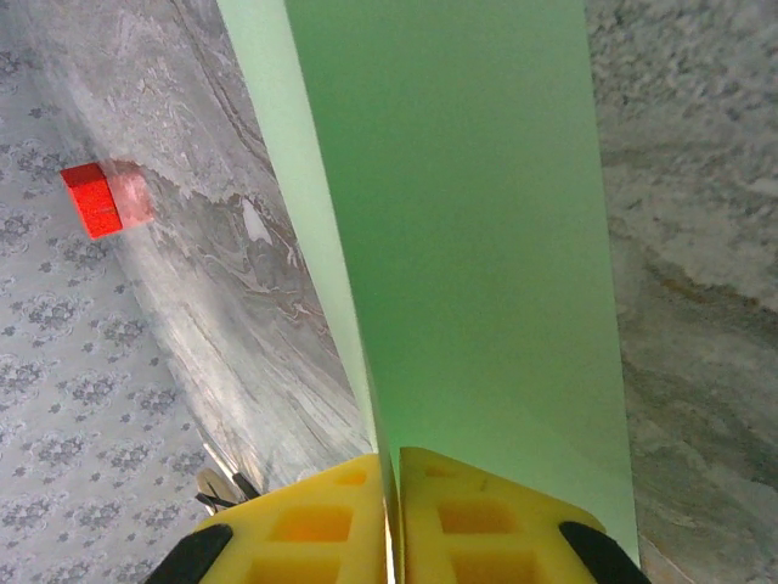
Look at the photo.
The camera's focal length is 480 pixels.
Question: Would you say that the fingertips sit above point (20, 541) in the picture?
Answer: yes

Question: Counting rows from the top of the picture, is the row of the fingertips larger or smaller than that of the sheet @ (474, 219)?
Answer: larger

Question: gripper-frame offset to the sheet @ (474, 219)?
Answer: 14 millimeters right, 47 millimeters up, 15 millimeters forward

